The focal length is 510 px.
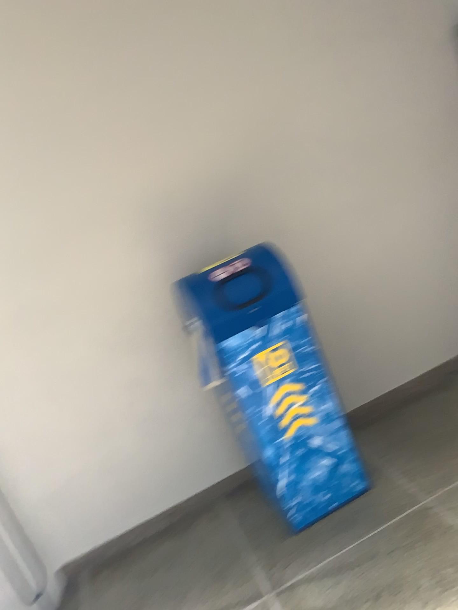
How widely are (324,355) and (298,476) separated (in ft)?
2.30

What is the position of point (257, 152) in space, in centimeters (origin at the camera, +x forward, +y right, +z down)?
(230, 13, -68)

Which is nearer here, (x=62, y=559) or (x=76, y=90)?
(x=76, y=90)

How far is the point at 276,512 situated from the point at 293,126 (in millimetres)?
1702

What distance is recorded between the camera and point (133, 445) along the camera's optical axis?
2.31 m

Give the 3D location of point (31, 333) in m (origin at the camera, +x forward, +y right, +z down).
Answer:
(2.13, -0.83, 0.13)

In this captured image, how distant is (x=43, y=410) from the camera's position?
2.18 m

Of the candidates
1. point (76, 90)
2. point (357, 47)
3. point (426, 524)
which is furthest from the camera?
point (357, 47)

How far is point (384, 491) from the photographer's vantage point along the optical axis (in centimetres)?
204

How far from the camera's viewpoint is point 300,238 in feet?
7.91

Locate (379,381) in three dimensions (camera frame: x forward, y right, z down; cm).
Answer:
(262, 77, 40)

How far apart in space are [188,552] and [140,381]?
0.75 metres

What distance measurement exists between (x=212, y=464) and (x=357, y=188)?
58.9 inches

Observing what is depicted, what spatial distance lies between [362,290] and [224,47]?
1287 millimetres

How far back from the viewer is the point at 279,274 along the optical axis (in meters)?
1.90

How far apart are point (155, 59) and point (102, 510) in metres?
1.97

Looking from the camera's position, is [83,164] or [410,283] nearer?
[83,164]

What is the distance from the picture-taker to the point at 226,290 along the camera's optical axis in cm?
184

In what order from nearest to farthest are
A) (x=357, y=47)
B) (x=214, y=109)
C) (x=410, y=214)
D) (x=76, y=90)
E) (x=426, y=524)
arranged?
(x=426, y=524) → (x=76, y=90) → (x=214, y=109) → (x=357, y=47) → (x=410, y=214)

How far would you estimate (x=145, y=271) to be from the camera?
7.31 ft

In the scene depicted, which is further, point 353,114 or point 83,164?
point 353,114

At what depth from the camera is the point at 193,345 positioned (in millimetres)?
2279

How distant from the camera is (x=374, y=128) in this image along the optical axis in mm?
2436
